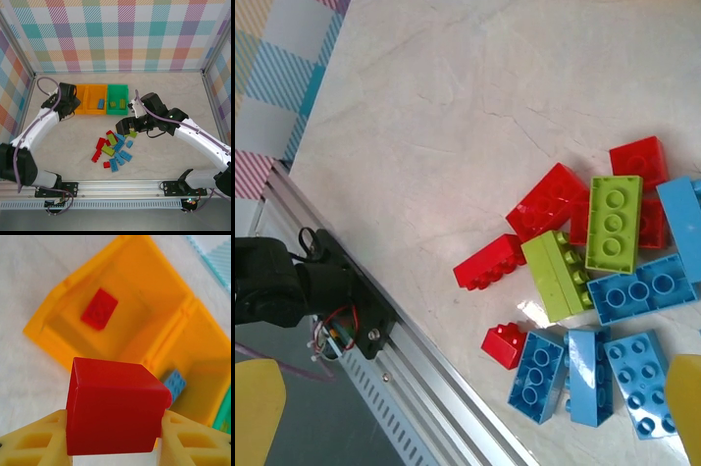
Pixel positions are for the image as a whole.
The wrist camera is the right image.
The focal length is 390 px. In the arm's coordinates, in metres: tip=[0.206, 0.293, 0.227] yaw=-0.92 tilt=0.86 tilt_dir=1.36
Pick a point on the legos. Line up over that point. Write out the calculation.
Legos: pixel (620, 269)
Going straight down, the gripper lands at: (665, 320)
Gap right in the image: about -0.020 m
Gap up in the image: about 0.035 m
Image right, in the arm's axes = (cos(yaw), sin(yaw)) = (cos(-0.92), sin(-0.92)) = (0.606, -0.796)
Image up, in the arm's axes = (-sin(yaw), cos(yaw)) = (0.796, 0.606)
Move = gap right * image right + gap up * image up = -0.020 * (0.606, -0.796) + 0.035 * (0.796, 0.606) = (0.016, 0.037) m
New position = tip + move = (0.206, 0.293) + (0.016, 0.037) = (0.222, 0.330) m
Distance to move = sqrt(0.016^2 + 0.037^2) = 0.040 m
Lined up to begin with (within 0.02 m)? 0.040 >= 0.02, so no
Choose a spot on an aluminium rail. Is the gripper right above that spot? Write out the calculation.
Aluminium rail: pixel (413, 386)
Going straight down, the gripper lands at: (665, 320)
Gap right in the image: about -0.254 m
Gap up in the image: about -0.079 m
Image right, in the arm's axes = (cos(yaw), sin(yaw)) = (cos(-0.92), sin(-0.92)) = (0.606, -0.796)
Image up, in the arm's axes = (-sin(yaw), cos(yaw)) = (0.796, 0.606)
Move = gap right * image right + gap up * image up = -0.254 * (0.606, -0.796) + (-0.079) * (0.796, 0.606) = (-0.217, 0.154) m
New position = tip + move = (0.206, 0.293) + (-0.217, 0.154) = (-0.011, 0.447) m
Distance to move = sqrt((-0.217)^2 + 0.154^2) = 0.266 m
Lined up (within 0.02 m)? 0.266 >= 0.02, so no
